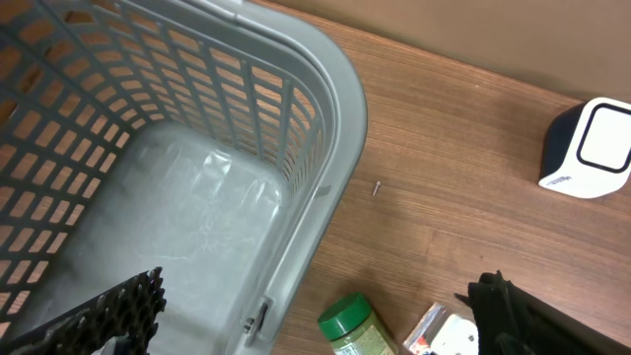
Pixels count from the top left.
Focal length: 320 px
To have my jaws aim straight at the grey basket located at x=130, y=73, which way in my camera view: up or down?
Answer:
I'd say up.
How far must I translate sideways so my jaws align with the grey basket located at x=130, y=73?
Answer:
Around 19.9cm left.
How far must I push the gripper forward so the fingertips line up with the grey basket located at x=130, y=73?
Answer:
28.4cm.
